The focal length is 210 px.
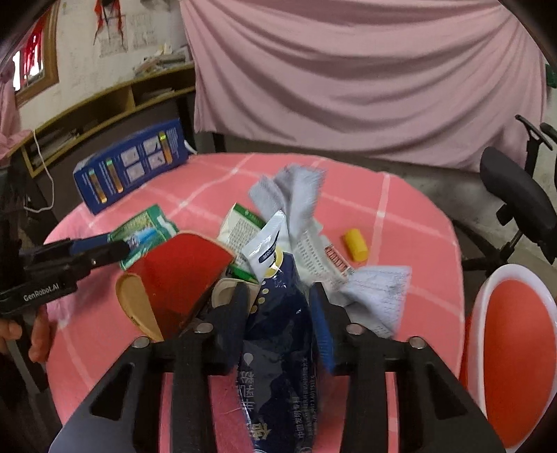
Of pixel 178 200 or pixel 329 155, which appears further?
pixel 329 155

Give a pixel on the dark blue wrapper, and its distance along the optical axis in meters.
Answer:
(279, 348), 0.093 meters

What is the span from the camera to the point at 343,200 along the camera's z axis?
0.239 meters

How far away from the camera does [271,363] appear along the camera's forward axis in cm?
8.8

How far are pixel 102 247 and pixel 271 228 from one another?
14.2cm

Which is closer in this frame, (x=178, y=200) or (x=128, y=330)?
(x=128, y=330)

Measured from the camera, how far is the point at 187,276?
12.0cm

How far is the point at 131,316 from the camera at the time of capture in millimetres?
111

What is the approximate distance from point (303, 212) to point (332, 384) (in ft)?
0.349

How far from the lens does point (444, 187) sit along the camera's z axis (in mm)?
833

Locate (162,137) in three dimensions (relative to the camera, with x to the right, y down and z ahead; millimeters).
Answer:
(-174, -146, 272)

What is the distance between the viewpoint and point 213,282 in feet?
0.416

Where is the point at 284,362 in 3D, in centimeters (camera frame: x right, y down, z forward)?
(0.4, 6.2, 8.9)

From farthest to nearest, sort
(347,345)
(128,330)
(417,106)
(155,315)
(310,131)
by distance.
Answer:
1. (310,131)
2. (417,106)
3. (128,330)
4. (155,315)
5. (347,345)

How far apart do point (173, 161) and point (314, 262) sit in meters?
0.284

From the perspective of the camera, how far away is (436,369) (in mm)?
45

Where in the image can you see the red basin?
[515, 348]

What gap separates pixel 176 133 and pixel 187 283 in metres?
0.277

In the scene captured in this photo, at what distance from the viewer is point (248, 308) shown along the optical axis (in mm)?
103
